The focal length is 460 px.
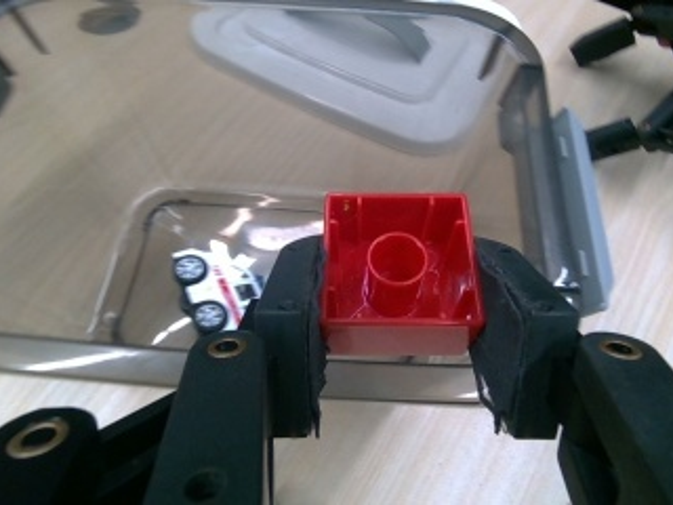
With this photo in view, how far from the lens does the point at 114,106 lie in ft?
0.826

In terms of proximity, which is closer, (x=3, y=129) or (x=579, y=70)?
(x=3, y=129)

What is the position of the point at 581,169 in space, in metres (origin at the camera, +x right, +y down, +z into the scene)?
(0.096, -0.033, 0.174)

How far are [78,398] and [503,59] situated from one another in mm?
270

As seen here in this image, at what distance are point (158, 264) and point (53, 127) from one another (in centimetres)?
9.3

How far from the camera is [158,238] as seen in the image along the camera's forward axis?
0.960 feet

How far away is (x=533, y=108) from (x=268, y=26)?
27.2cm

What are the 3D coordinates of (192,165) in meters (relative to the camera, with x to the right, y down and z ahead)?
(-0.098, -0.060, 0.317)

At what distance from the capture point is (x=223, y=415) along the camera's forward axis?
58 millimetres

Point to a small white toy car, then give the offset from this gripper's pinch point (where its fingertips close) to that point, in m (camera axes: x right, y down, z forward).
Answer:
[211,285], offset (-0.077, 0.009, 0.117)

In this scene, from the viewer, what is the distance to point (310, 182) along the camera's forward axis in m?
0.309

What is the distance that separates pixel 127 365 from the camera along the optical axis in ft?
0.420

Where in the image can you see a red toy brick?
(398,274)

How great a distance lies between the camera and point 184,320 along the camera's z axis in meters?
0.268

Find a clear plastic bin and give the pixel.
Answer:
(141, 358)

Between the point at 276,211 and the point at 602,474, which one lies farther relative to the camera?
the point at 276,211

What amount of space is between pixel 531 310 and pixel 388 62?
1.028ft

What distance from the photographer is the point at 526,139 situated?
0.555 ft

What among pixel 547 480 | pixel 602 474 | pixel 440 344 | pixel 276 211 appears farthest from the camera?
pixel 276 211

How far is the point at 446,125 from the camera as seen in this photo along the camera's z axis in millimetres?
318
